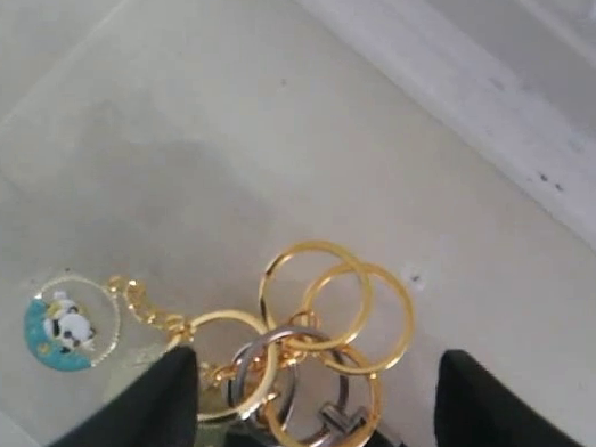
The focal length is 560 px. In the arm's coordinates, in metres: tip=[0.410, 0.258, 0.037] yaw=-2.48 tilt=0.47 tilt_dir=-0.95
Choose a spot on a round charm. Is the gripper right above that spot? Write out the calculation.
Round charm: pixel (73, 315)
Where the gripper would land: (322, 373)
Error right in the picture ≈ -0.071 m
Error up in the picture ≈ 0.013 m
Picture right, in the arm's axes = (cos(yaw), sin(yaw)) = (cos(-2.48), sin(-2.48)) = (-0.789, -0.614)
Picture up, in the arm's axes = (-sin(yaw), cos(yaw)) = (0.614, -0.789)
Move = error right × picture right + error up × picture up = -0.071 × (-0.789, -0.614) + 0.013 × (0.614, -0.789) = (0.064, 0.033) m
Target = tip + move = (0.410, 0.258) + (0.064, 0.033) = (0.474, 0.291) m
Distance to move = √(0.064² + 0.033²) = 0.072 m
Lined up (within 0.02 m)? 0.072 ≥ 0.02, so no
